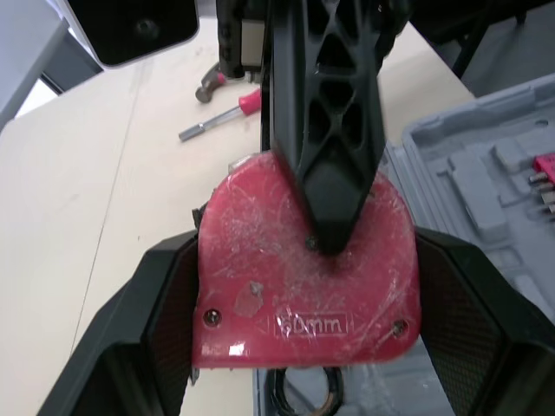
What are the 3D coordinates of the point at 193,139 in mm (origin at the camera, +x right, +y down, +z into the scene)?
(-102, -84, 418)

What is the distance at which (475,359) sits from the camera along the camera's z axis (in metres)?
0.064

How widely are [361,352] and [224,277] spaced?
0.121ft

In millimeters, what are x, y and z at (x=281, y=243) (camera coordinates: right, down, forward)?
(1, 9, 85)

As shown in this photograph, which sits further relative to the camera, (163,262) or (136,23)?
(136,23)

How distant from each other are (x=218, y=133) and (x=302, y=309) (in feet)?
1.157

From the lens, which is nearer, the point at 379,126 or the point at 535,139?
the point at 379,126

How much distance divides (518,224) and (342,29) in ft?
0.592

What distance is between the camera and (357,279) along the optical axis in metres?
0.081

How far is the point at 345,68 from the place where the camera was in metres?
0.079

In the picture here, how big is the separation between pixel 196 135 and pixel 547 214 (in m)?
0.355

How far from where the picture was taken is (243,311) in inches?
3.15

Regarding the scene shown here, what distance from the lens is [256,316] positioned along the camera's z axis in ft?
0.264

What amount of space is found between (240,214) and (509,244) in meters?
0.180

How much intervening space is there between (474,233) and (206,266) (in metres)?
0.183

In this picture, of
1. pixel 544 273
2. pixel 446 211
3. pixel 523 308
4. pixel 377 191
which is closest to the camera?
pixel 523 308

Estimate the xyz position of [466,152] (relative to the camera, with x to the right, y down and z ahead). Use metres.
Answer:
(0.134, -0.039, 0.238)

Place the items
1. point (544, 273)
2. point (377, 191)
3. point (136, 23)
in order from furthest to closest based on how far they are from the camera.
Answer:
point (544, 273)
point (136, 23)
point (377, 191)

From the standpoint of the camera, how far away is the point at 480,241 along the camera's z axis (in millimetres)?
199

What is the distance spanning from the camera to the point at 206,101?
1.513ft

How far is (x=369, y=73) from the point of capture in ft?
0.258

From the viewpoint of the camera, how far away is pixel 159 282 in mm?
69

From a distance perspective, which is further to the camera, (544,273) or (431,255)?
(544,273)
